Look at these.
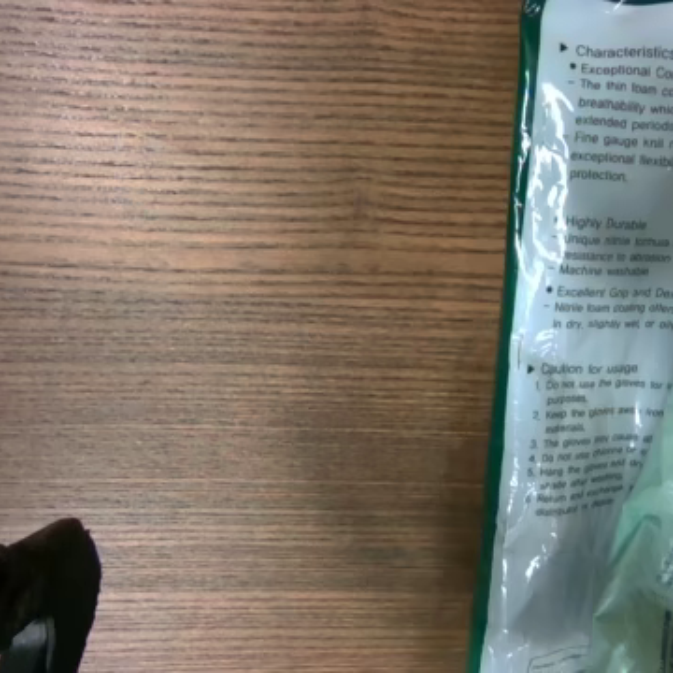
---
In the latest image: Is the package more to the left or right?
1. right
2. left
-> 1. right
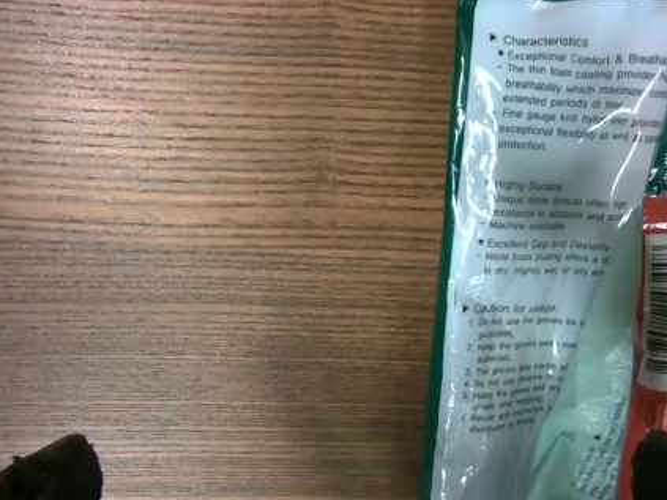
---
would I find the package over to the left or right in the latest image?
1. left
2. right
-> 2. right
